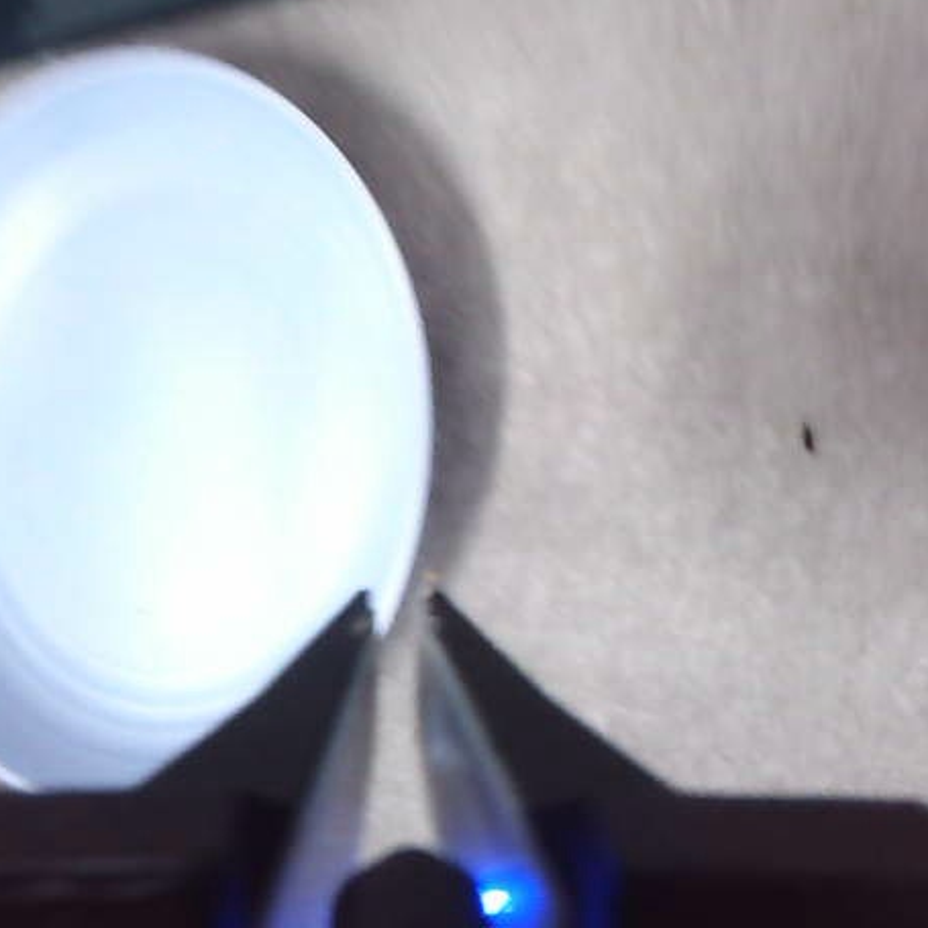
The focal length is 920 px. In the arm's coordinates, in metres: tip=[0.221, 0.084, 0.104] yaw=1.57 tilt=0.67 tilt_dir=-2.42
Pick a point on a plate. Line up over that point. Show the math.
Plate: at (139, 386)
Where the gripper would land: (596, 613)
Offset right in the image ≈ -0.130 m
Offset up in the image ≈ 0.060 m
Image right, in the arm's axes = (cos(yaw), sin(yaw)) = (cos(1.57), sin(1.57)) = (0.001, 1.000)
Image up, in the arm's axes = (-sin(yaw), cos(yaw)) = (-1.000, 0.001)
Move = offset right × image right + offset up × image up = -0.130 × (0.001, 1.000) + 0.060 × (-1.000, 0.001) = (-0.060, -0.130) m
New position = tip + move = (0.221, 0.084) + (-0.060, -0.130) = (0.161, -0.046) m
Length of the move = √((-0.060)² + (-0.130)²) = 0.143 m
Lined up already (within 0.02 m)? 0.143 ≥ 0.02, so no
